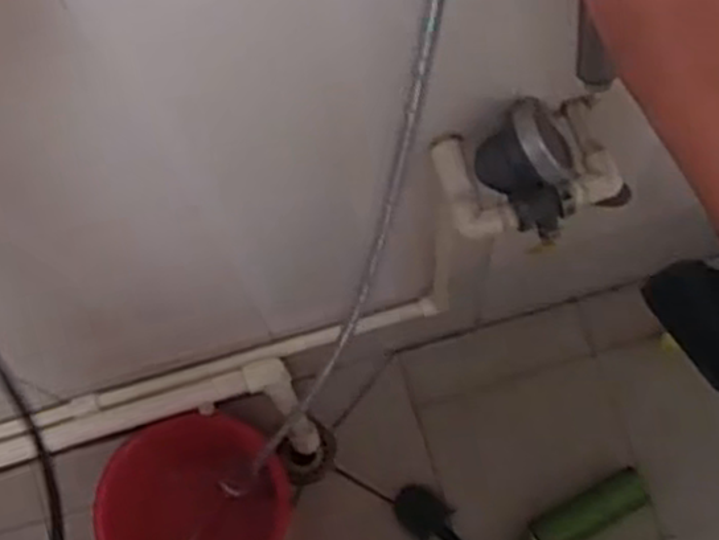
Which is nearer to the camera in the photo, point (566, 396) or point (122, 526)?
point (122, 526)

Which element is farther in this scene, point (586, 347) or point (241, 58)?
point (586, 347)

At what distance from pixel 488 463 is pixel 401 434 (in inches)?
5.71

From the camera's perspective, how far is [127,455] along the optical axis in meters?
1.370

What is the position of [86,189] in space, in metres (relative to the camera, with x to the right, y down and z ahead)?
(-0.233, -0.068, 0.870)

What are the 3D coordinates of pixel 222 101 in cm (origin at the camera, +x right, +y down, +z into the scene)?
(-10.5, -12.9, 77.9)

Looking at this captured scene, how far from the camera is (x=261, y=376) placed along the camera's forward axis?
1377 millimetres

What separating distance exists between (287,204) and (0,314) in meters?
0.311

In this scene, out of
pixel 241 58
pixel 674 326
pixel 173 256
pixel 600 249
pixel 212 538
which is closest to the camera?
pixel 674 326

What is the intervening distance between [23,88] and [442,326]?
975 millimetres

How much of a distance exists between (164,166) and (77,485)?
64.8cm

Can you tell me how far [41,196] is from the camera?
0.862 m

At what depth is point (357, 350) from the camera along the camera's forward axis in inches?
63.10

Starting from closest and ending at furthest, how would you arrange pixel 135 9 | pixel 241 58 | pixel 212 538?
pixel 135 9 → pixel 241 58 → pixel 212 538

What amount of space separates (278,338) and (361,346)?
0.267m

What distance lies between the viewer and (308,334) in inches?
53.26

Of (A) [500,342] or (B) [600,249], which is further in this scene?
(A) [500,342]

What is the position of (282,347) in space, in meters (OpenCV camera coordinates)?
(-0.104, 0.105, 1.366)

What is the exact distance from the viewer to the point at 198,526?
4.733 feet

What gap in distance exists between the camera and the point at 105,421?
4.450ft

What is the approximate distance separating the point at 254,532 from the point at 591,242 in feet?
2.120

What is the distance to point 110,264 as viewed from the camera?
0.989 meters

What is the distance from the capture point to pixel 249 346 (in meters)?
1.350
